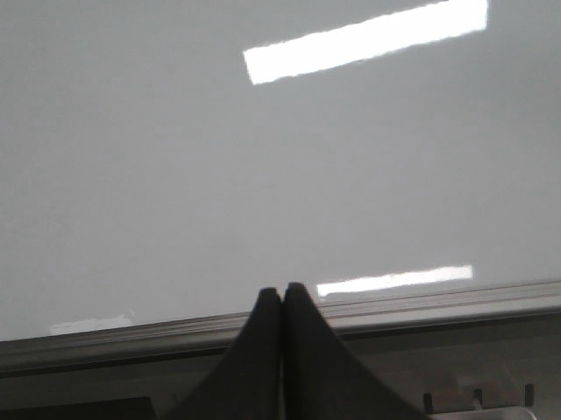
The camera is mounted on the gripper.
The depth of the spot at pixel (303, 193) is 0.312 metres.
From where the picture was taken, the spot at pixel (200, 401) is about 0.066 metres away.
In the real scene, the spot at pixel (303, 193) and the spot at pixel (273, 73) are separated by 0.100 metres, point to point.
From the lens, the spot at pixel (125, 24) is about 0.368 metres away.
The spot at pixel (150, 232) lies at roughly 0.326 metres from the camera.
